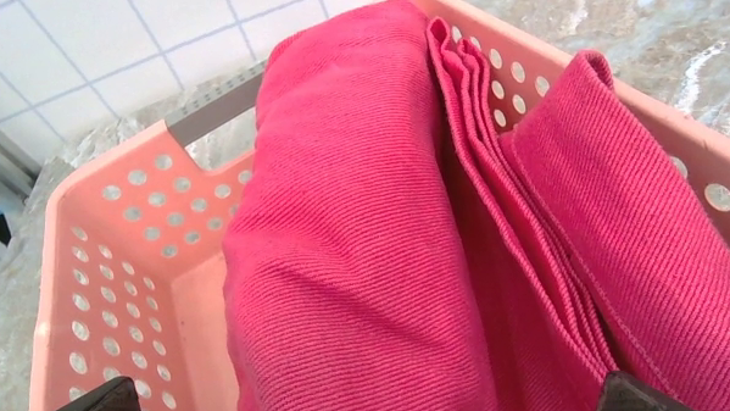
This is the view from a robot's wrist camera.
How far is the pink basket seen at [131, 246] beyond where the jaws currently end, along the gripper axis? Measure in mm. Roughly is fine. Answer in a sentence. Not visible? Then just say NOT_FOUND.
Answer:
The along-axis distance from the fingertips to the pink basket seen at [131, 246] works out to 160 mm.
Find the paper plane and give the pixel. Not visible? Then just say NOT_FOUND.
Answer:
NOT_FOUND
